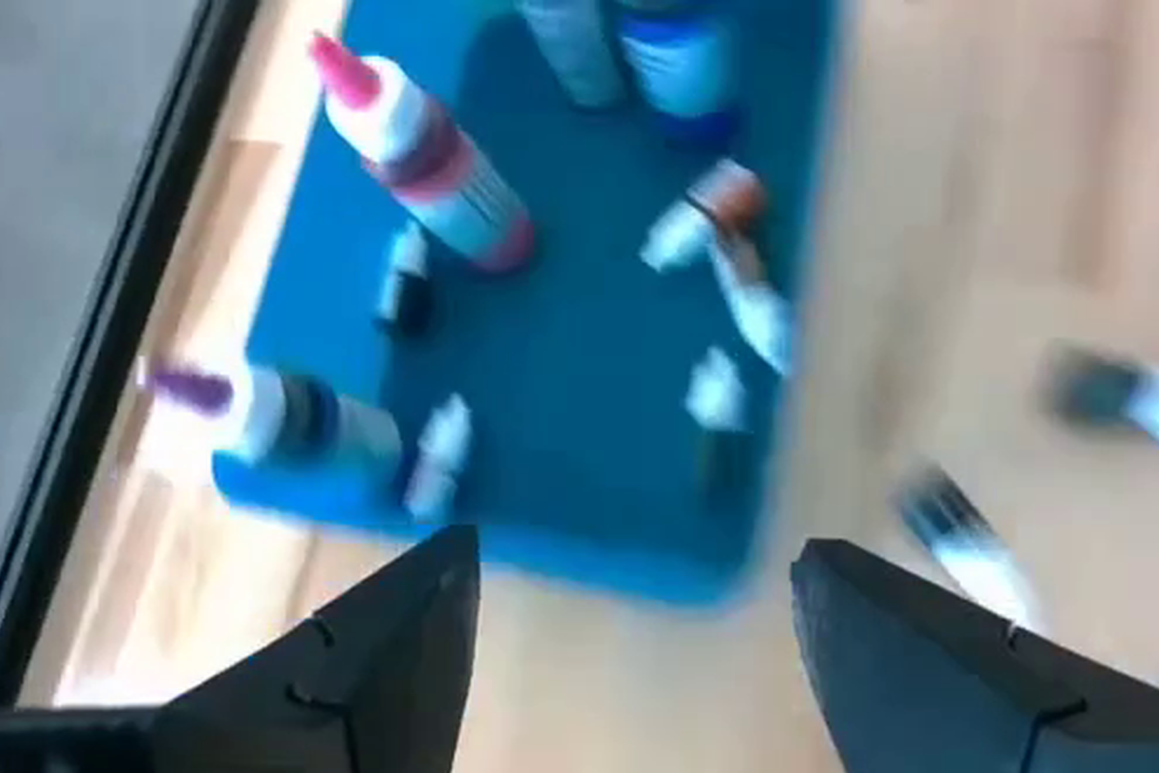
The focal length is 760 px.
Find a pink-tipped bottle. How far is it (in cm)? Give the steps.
Pixel: (422, 160)
Edge pixels: (386, 183), (450, 119)
Size in pixels = √((450 − 386)² + (183 − 119)²) = 91 px
Physical size ≈ 3.2 cm
Depth = focal length × physical size / size in pixels = 760 × 3.2 / 91 = 26.7 cm
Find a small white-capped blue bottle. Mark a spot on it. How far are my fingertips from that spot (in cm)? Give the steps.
Where the fingertips would meet: at (644, 562), depth ≈ 11.0 cm
Small white-capped blue bottle: at (673, 33), depth ≈ 25.8 cm
Forward = object depth − fingertip depth = 25.8 − 11.0 = 14.8 cm
Right of the fingertips ≈ 2.4 cm
Down from the fingertips ≈ -15.5 cm
Distance = √(forward² + right² + down²) = √(14.8² + 2.4² + (-15.5)²) = 21.6 cm
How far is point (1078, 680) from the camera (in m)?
0.065
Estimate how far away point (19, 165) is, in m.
1.464
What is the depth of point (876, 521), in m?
0.259
